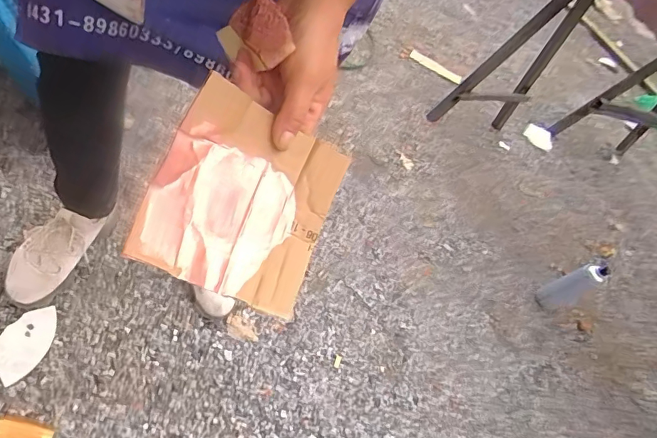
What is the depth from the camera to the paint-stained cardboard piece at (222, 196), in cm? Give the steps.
Edges: (302, 134), (216, 304)
True size across the line of sight: about 15.5 cm
Apparent size = sqrt((302 - 216)^2 + (304 - 134)^2) = 191 px
Focal length: about 460 px
Depth = focal length * true size / apparent size = 460 * 15.5 / 191 = 37.3 cm
